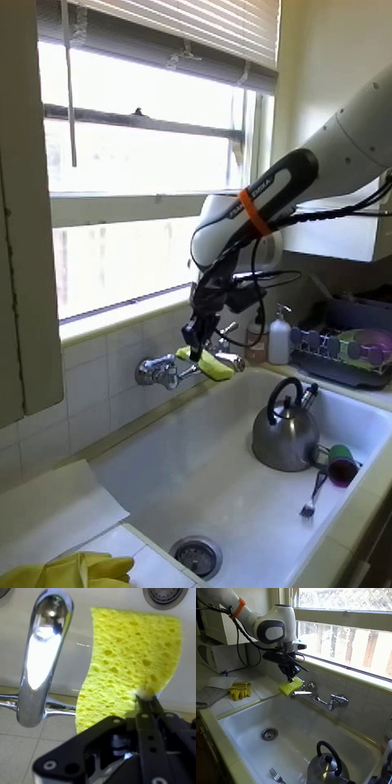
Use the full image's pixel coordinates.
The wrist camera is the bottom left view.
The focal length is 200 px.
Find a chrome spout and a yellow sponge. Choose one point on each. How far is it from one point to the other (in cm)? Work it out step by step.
Chrome spout: pixel (41, 656), depth: about 16.4 cm
Yellow sponge: pixel (131, 656), depth: about 14.0 cm
Offset in the image plane: about 7.2 cm
Depth offset = 16.4 - 14.0 = 2.4 cm
Total distance = sqrt(offset in the image plane^2 + depth offset^2) = sqrt(7.2^2 + 2.4^2) = 7.6 cm
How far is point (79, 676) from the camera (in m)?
0.430
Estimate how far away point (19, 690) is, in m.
0.197
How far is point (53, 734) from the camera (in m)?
0.350
